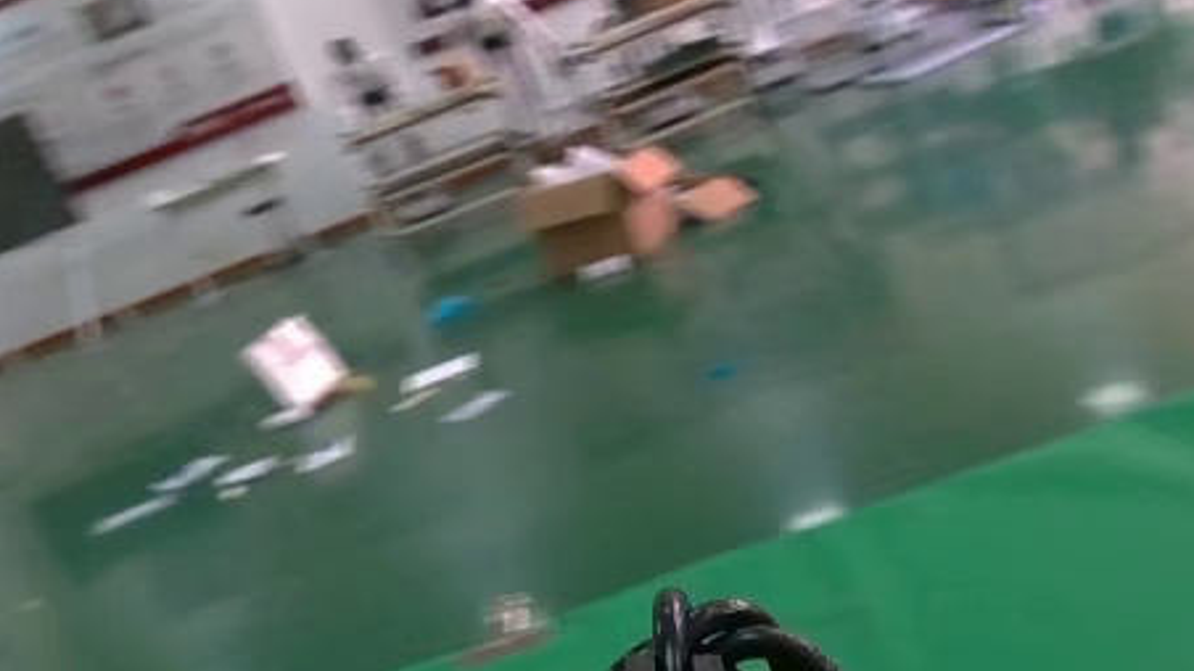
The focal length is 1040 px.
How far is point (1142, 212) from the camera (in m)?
3.345
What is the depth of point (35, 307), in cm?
728.4
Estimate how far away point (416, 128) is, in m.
7.060
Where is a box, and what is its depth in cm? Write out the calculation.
Location: (590, 217)
Opposite edges: (534, 235), (667, 200)
Size in pixels = √((667 - 534)² + (235 - 200)²) = 138 px
Actual size ≈ 60.6 cm
Distance = focal length × actual size / size in pixels = 1040 × 60.6 / 138 = 456.7 cm
